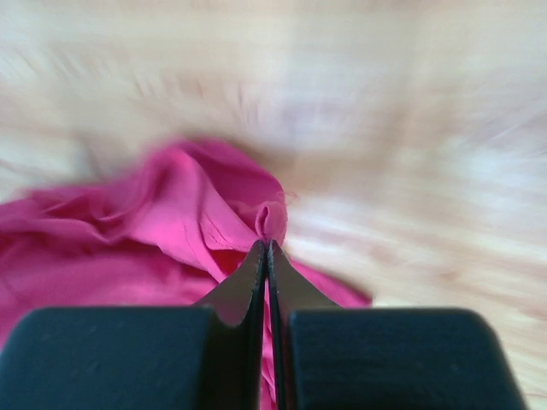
Q1. Tell me the distance from the viewpoint to the point at (26,90). A rough figure will do.
A1. about 41 cm

Q2. Checking: how far is the point at (470,67) from my camera right now? A rough figure will do.
A2. about 21 cm

Q3. Give the depth of the point at (424,18) relative to the camera. A rough figure will do.
A3. about 21 cm

